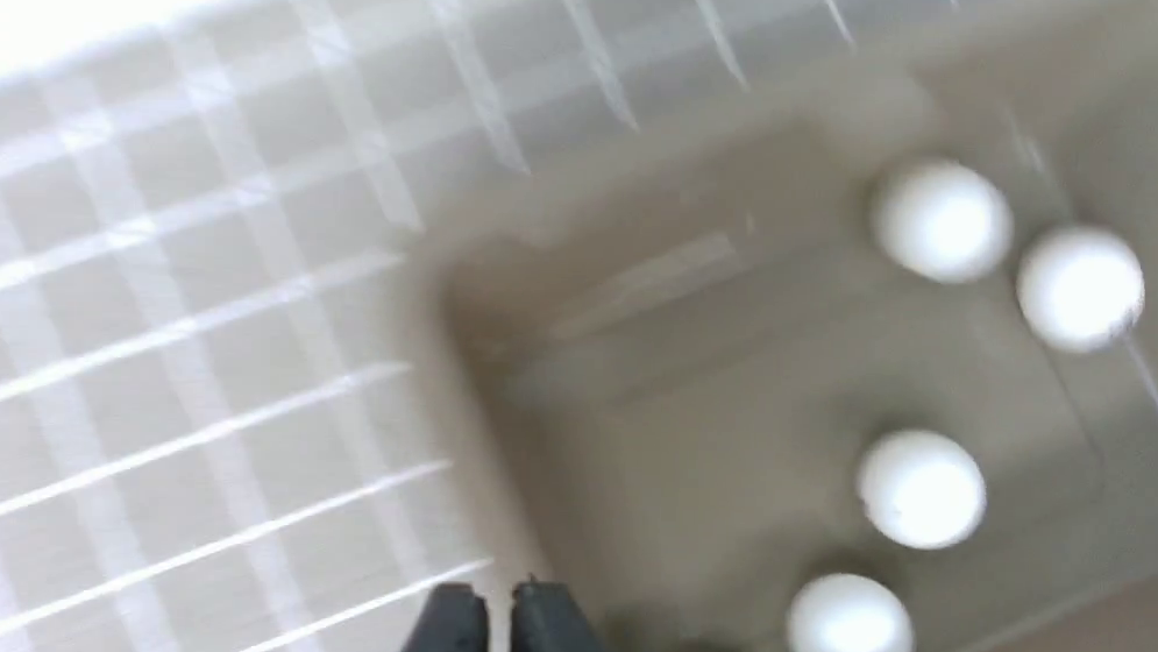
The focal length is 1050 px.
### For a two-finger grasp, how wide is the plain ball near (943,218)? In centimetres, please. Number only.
4.0

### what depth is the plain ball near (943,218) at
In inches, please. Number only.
14.5

